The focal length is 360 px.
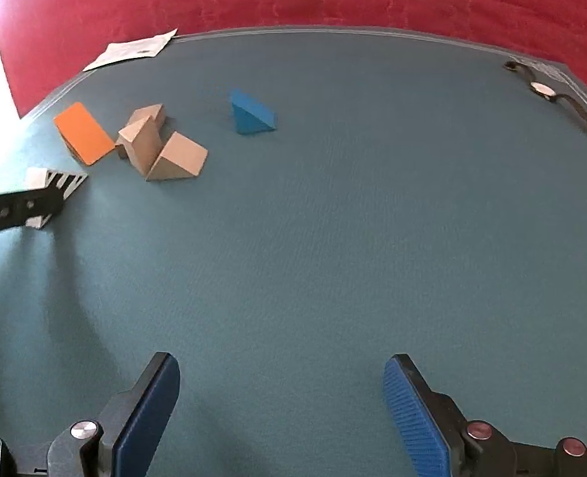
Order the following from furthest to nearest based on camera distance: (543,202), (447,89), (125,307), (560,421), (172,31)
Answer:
(172,31)
(447,89)
(543,202)
(125,307)
(560,421)

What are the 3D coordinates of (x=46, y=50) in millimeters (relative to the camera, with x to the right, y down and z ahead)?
(-543, -437, 575)

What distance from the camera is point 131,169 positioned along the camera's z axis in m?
0.236

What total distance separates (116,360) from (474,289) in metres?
0.163

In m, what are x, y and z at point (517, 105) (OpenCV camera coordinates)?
(0.218, -0.133, 0.280)

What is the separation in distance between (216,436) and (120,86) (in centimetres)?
41.2

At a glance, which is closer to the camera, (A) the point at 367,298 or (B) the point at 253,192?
(A) the point at 367,298

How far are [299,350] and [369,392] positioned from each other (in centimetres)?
3.2

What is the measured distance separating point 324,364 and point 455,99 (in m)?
0.266

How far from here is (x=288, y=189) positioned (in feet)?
0.668

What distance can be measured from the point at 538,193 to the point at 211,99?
0.275 metres

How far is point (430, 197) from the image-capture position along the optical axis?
0.192 metres

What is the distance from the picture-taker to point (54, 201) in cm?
19.6

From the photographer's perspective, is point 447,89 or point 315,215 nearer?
point 315,215

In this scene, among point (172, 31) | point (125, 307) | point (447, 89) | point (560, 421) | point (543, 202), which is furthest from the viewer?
point (172, 31)

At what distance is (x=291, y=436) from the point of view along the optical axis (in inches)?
4.37

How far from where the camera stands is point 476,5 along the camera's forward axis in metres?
0.392

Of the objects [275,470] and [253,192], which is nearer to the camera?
[275,470]

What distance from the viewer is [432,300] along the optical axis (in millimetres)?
146

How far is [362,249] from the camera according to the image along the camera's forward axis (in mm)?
169

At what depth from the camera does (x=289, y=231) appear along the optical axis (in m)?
0.180

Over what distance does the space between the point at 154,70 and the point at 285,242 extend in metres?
0.350

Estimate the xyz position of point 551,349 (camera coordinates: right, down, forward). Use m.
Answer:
(0.115, 0.046, 0.121)
